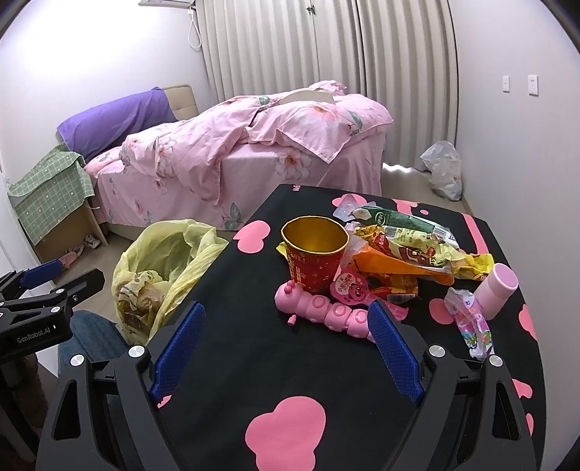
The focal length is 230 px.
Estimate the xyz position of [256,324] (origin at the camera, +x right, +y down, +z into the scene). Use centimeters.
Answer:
(-3.8, 10.2, 25.3)

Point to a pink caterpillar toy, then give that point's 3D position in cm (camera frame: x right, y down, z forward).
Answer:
(323, 309), at (3.7, 8.0, 24.3)

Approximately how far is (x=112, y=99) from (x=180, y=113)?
30.73 inches

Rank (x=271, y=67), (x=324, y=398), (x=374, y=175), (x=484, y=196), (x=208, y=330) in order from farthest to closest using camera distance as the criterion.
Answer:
1. (x=271, y=67)
2. (x=484, y=196)
3. (x=374, y=175)
4. (x=208, y=330)
5. (x=324, y=398)

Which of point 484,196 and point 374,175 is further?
point 484,196

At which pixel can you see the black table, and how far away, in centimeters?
(247,350), 22.5 centimeters

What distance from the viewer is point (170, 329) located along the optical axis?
8.4 cm

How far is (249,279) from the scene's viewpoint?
12.28 inches

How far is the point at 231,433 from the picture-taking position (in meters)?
0.15

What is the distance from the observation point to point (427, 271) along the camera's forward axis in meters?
0.22

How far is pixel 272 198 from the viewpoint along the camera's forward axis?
0.50m

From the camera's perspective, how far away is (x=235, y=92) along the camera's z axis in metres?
2.29

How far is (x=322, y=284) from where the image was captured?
0.27 metres

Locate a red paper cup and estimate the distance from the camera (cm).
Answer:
[314,258], 23.6 cm

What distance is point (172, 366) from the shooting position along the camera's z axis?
71 millimetres

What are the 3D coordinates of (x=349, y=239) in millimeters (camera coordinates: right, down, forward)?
(63, 4, 243)

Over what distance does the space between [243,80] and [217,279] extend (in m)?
2.63

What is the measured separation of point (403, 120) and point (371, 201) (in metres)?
1.86

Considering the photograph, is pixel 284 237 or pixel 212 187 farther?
pixel 212 187

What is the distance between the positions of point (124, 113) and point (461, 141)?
9.553 ft
